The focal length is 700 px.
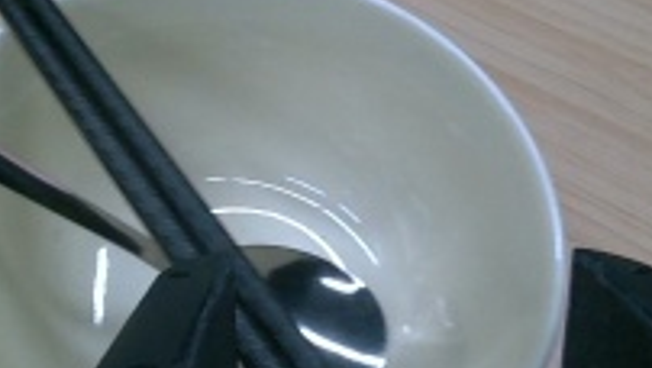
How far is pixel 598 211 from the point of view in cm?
23.1

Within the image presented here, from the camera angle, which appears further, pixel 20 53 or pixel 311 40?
pixel 311 40

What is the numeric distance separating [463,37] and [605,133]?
6.2cm

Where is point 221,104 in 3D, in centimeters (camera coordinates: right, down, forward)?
(-2.6, -1.9, 17.9)

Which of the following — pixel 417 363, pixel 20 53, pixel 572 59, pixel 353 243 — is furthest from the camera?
pixel 572 59

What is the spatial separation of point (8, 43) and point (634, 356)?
0.125 meters

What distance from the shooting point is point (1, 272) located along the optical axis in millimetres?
148

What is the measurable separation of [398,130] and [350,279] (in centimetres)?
3.8

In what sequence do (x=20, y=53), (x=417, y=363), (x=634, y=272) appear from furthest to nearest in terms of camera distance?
(x=417, y=363) > (x=20, y=53) > (x=634, y=272)

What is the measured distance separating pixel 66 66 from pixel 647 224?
189 millimetres

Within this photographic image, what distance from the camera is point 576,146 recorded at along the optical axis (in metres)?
0.244

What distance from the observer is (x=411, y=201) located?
17.7 centimetres

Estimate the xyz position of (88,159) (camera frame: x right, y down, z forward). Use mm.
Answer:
(-54, -5, 162)

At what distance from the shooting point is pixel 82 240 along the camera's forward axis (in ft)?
0.549

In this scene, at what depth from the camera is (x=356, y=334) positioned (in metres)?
0.164

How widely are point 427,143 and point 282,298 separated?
50 mm

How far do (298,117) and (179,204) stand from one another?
0.079m

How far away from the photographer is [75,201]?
14.2cm

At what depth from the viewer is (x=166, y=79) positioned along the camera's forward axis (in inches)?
6.69

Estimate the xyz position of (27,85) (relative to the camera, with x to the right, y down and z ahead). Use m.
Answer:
(-0.061, -0.020, 0.146)

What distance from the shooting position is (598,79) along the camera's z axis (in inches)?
10.41

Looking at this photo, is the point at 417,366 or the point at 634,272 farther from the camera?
the point at 417,366

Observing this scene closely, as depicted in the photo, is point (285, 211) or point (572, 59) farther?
point (572, 59)
